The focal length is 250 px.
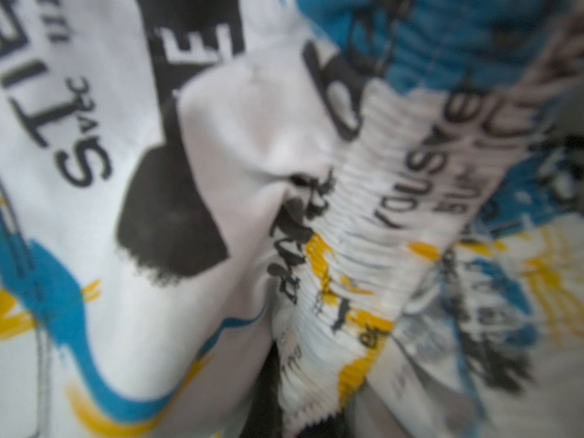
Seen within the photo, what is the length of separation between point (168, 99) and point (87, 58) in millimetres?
15

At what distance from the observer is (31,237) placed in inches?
1.94

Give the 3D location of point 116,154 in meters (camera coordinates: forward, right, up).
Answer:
(0.048, -0.035, 0.012)

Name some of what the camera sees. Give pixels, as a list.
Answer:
- printed shorts (249,133)
- ribbed waistband (362,227)

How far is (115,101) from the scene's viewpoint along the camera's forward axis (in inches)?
1.81

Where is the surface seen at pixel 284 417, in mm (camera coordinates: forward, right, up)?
(66, -2, -50)

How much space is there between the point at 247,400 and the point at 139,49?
0.247 feet

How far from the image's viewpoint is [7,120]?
4.5cm

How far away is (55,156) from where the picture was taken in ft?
0.153

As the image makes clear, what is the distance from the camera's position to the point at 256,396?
69 mm

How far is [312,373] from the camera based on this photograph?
0.244ft

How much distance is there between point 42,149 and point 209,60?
0.119ft

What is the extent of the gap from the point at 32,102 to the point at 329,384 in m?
0.090

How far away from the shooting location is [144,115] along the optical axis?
0.047 metres

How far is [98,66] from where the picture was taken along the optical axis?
0.146 ft
